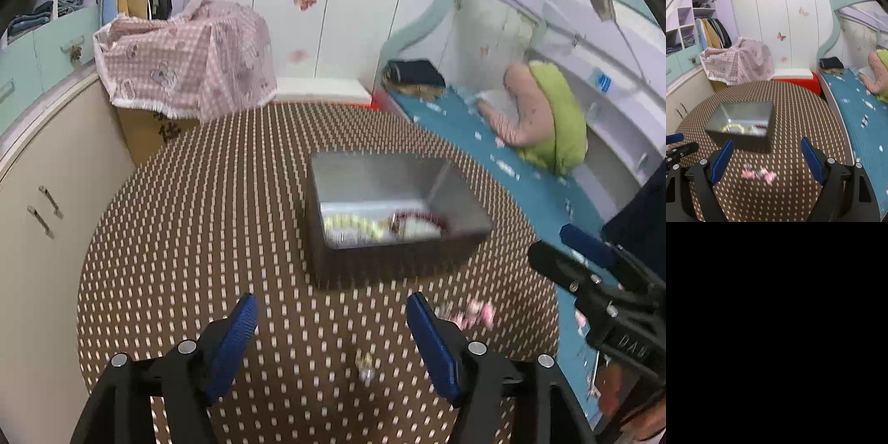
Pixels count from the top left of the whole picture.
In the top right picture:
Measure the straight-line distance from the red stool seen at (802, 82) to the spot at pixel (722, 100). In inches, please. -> About 43.1 inches.
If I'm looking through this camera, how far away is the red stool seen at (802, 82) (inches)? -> About 50.5 inches.
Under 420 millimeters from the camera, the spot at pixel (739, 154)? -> Yes.
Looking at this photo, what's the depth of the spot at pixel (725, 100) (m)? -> About 0.390 meters.
